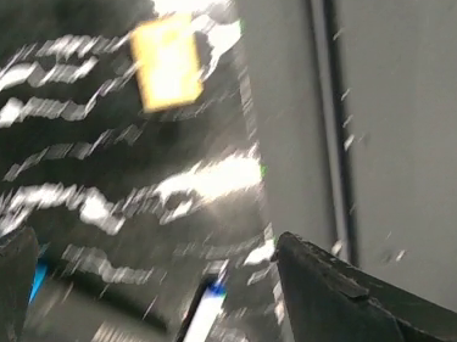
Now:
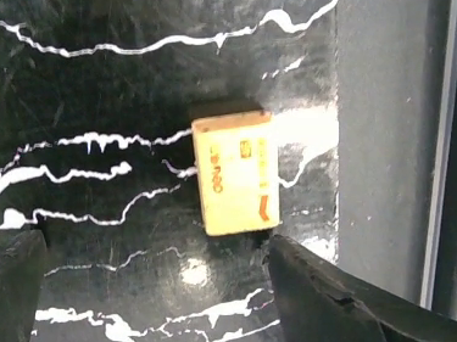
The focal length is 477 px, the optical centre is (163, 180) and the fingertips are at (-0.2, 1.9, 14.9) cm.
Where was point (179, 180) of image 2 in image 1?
[125, 78]
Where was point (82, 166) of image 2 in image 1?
[53, 72]
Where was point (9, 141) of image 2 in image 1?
[2, 54]
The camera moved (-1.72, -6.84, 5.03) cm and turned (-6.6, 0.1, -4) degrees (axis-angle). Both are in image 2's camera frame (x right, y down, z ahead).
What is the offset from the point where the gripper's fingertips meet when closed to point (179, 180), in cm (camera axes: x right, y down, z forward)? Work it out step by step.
Same point in image 1: (125, 78)
Lens distortion: small
Corrected for the turn = (125, 78) rotated by (6.6, -0.1, 4) degrees = (132, 16)
Disparity in y = 16 - 180 = -164 px
Pixels from centre = 16 - 180 = -164 px
Depth = (focal length * move down - pixels from centre * move ahead) / disparity = (477 * (-6.84) - (-164) * 5.03) / (-164) = (-3262.68 - (-824.92)) / (-164) = -2437.76 / (-164) = 14.9 cm
Right of the camera = (x - centre x) * depth / focal length = (179 - 163) * 14.9 / 477 = 0.5 cm
Down from the camera = (y - centre y) * depth / focal length = (180 - 180) * 14.9 / 477 = 0.0 cm
From the fingertips = (right, down, depth) - fingertips = (0.5, 0.0, 14.9) - (-0.2, 1.9, 14.9) = (0.7, -1.9, 0.0) cm
Between the fingers? maybe
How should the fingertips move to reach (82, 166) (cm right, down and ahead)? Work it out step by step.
Same point in image 1: (53, 72)
Lens distortion: small
Corrected for the turn = (53, 72) rotated by (6.6, -0.1, 4) degrees = (58, 5)
Disparity in y = 5 - 166 = -161 px
Pixels from centre = 5 - 180 = -175 px
Depth = (focal length * move down - pixels from centre * move ahead) / disparity = (477 * (-6.84) - (-175) * 5.03) / (-161) = (-3262.68 - (-880.25)) / (-161) = -2382.43 / (-161) = 14.8 cm
Right of the camera = (x - centre x) * depth / focal length = (82 - 163) * 14.8 / 477 = -2.5 cm
Down from the camera = (y - centre y) * depth / focal length = (166 - 180) * 14.8 / 477 = -0.4 cm
From the fingertips = (right, down, depth) - fingertips = (-2.5, -0.4, 14.8) - (-0.2, 1.9, 14.9) = (-2.3, -2.3, -0.1) cm
Between the fingers? no
